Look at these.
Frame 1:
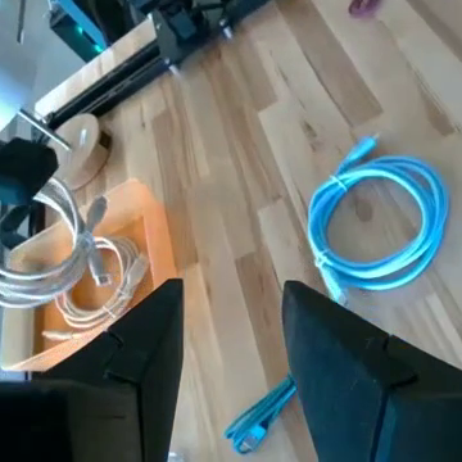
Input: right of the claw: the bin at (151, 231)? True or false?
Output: False
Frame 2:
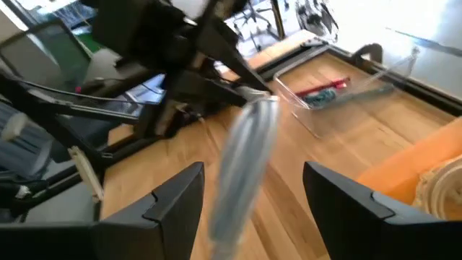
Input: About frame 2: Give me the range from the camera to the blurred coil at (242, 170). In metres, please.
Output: 0.132 metres
